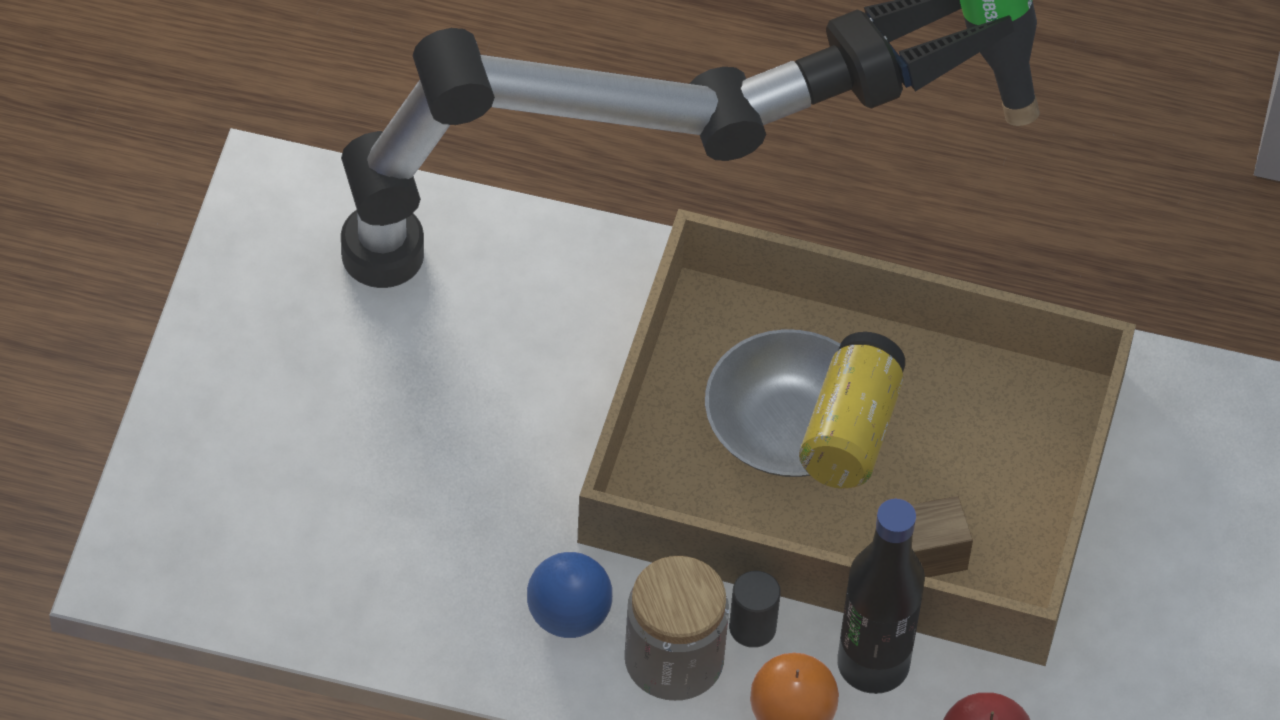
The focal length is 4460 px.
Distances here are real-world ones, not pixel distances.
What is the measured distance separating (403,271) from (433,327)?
0.179 feet

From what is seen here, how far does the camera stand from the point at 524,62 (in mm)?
3680

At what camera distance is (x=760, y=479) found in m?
3.735

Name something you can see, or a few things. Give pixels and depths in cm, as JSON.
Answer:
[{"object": "cylinder", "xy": [754, 609], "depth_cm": 359.9}, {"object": "bowl", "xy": [768, 397], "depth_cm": 377.5}]

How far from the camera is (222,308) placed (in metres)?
3.815

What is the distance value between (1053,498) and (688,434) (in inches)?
12.25

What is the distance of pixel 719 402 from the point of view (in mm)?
3751

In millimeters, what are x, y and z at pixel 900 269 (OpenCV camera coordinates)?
(220, -77, 3769)

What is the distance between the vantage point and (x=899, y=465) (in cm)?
374.7

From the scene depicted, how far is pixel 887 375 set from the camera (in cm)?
368.4

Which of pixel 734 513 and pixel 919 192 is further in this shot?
pixel 919 192

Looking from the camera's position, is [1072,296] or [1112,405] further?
[1072,296]

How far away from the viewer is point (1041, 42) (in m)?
5.042

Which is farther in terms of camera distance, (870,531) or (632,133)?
(632,133)

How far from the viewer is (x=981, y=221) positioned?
490.4 cm

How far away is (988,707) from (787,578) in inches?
8.34

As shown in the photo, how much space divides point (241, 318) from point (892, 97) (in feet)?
1.924

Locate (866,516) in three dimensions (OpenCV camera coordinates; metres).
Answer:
(0.189, 0.131, 3.718)
